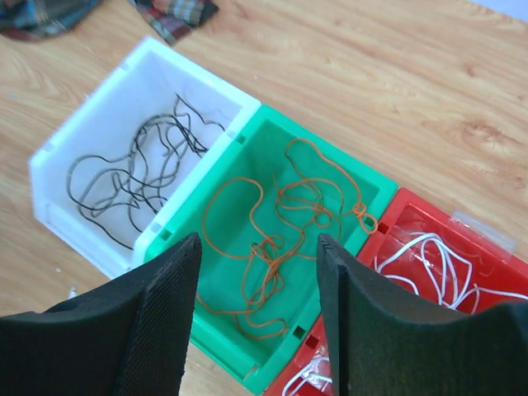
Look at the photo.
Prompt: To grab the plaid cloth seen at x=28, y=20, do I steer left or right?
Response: Left, I think.

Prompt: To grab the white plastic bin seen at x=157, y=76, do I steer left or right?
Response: Left, I think.

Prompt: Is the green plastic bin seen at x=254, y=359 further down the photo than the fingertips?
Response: Yes.

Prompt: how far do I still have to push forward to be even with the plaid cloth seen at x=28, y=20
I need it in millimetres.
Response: Looks like 316 mm.

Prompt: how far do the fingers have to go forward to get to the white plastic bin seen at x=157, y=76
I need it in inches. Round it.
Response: Close to 8 in.

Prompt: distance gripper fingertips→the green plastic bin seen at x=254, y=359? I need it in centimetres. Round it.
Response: 14 cm from the fingertips.

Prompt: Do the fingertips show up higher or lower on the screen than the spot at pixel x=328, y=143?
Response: The fingertips are lower in the 2D image.

